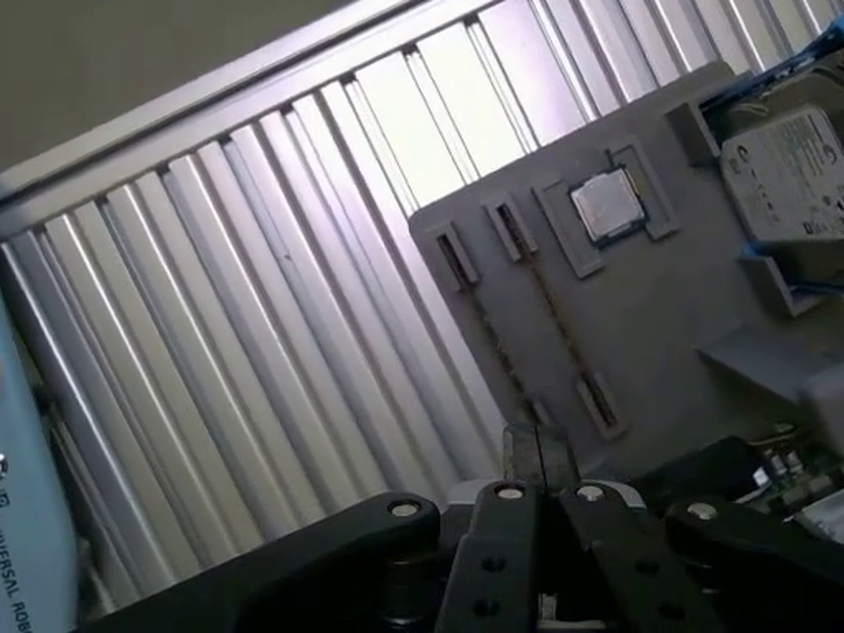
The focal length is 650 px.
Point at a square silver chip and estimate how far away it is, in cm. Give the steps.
Pixel: (607, 203)
Opposite edges: (595, 177), (621, 232)
Size in pixels = √((621 − 595)² + (232 − 177)²) = 61 px
Physical size ≈ 3.4 cm
Distance = focal length × physical size / size in pixels = 650 × 3.4 / 61 = 36.2 cm
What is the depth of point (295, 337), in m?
0.376
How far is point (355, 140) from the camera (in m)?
0.376
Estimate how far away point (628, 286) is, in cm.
37.2
